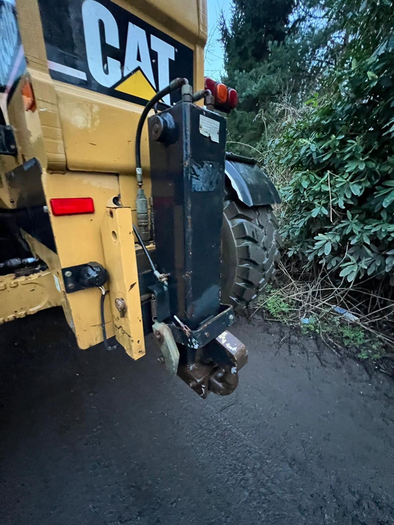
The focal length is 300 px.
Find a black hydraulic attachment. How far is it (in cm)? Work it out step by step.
Position in the image: (193, 245)
Edge pixels: (182, 85), (203, 394)
Size in pixels = sqrt((203 - 182)^2 + (394 - 85)^2) = 310 px
Actual size ≈ 99.4 cm
Depth = focal length * actual size / size in pixels = 300 * 99.4 / 310 = 96.2 cm
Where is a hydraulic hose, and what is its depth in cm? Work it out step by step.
Position in the image: (144, 117)
Edge pixels: (138, 185), (175, 78)
Size in pixels = sqrt((175 - 138)^2 + (185 - 78)^2) = 113 px
Actual size ≈ 34.0 cm
Depth = focal length * actual size / size in pixels = 300 * 34.0 / 113 = 90.3 cm
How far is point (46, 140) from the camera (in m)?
0.807
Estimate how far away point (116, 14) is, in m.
0.901
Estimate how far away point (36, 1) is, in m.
0.766
